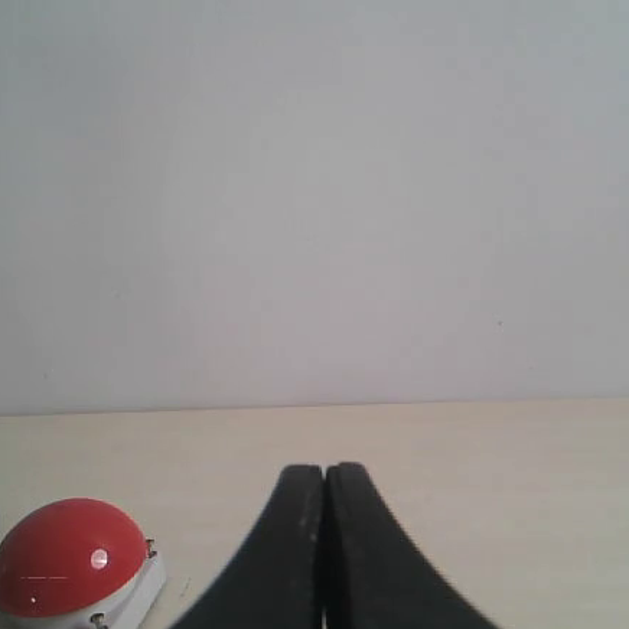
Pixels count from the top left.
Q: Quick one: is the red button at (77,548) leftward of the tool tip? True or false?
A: True.
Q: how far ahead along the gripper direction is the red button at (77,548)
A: Close to 23.5 cm.
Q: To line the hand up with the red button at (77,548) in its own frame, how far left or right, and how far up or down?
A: Move 13.4 cm left and 19.0 cm down.
